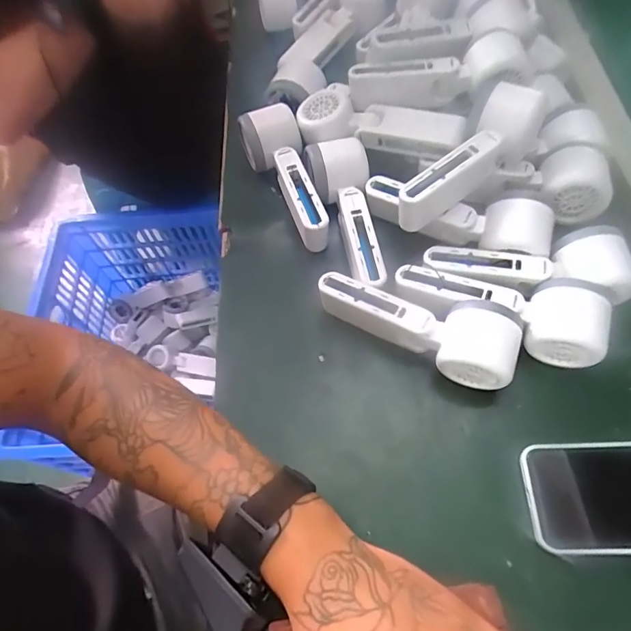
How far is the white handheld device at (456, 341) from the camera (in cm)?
38.3
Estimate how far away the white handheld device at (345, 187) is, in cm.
43.6
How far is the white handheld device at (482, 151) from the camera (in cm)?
40.2
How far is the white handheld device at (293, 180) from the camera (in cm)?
45.3
